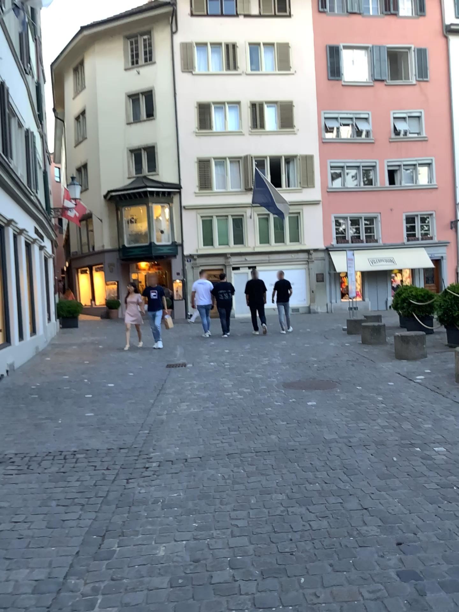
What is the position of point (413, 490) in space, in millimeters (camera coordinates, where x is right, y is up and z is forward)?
(1111, -1145, 3062)

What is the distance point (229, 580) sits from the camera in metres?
2.24

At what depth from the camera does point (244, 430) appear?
4.50 m

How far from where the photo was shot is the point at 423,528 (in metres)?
2.59

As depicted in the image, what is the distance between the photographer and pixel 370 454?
3.71 meters

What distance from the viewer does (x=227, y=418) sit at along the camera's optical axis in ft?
16.1

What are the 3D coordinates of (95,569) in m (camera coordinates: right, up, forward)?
(-0.63, -1.28, 2.42)

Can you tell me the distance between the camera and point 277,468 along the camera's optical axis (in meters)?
3.54

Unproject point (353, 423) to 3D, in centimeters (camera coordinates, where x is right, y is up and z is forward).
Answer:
(110, -109, 448)

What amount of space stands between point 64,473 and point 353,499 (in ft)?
6.75

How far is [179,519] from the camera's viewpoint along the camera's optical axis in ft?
9.42

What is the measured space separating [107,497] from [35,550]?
0.66 meters

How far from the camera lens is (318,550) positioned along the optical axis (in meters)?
2.44

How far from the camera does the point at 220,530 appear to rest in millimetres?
2695
